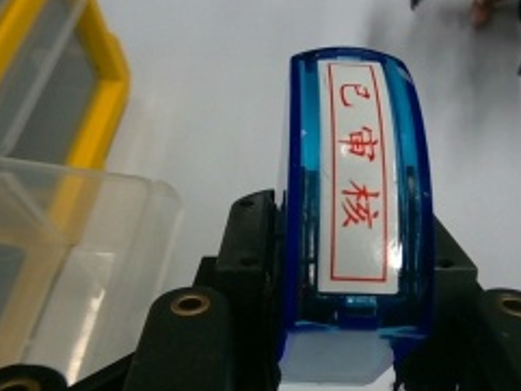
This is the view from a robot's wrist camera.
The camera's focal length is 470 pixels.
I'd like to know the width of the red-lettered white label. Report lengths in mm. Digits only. 12
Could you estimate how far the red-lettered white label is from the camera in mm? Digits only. 70
